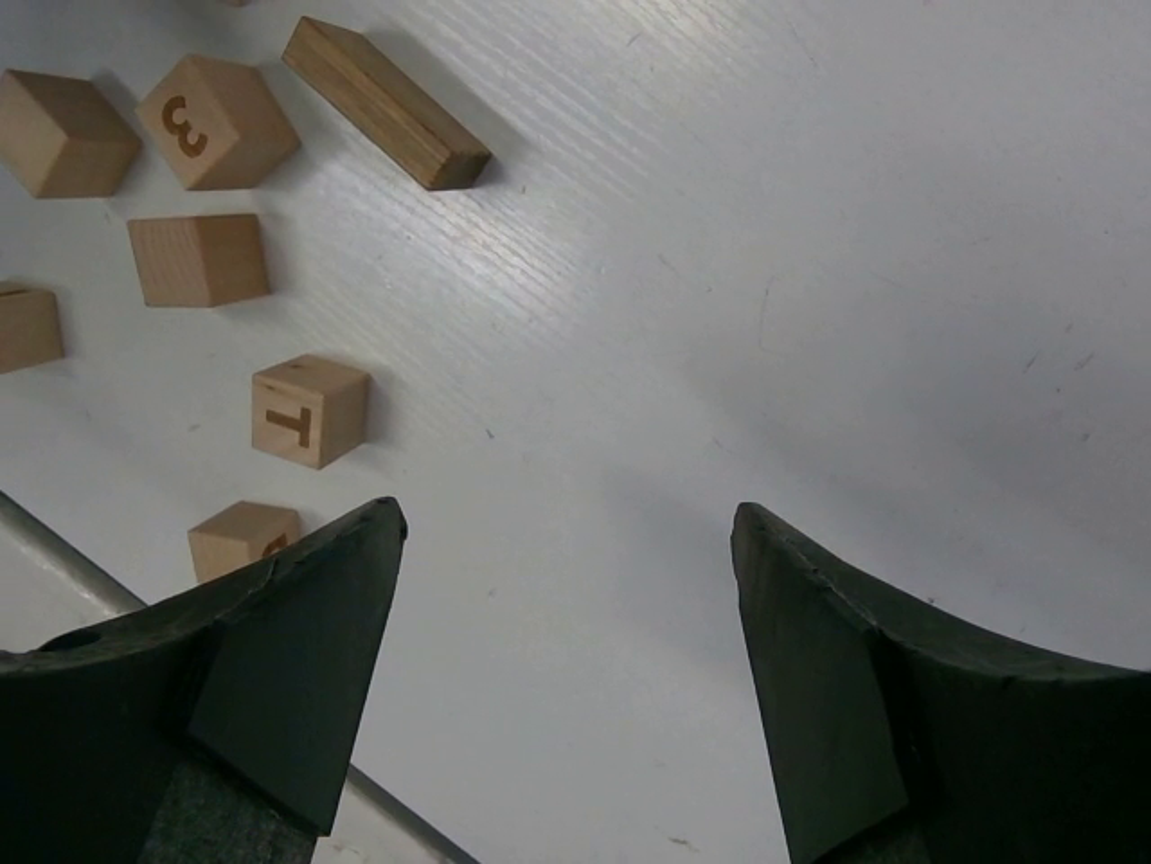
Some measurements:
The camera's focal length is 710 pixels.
Split the photo with one vertical cut so the lettered cube seen at <310, 400> and the plain block seen at <65, 143> land in different parts: is the plain block seen at <65, 143> in the right or left part?
Left.
To bring the lettered cube seen at <310, 400> toward the plain block seen at <65, 143>, should the gripper drag it rightward in the image?
No.
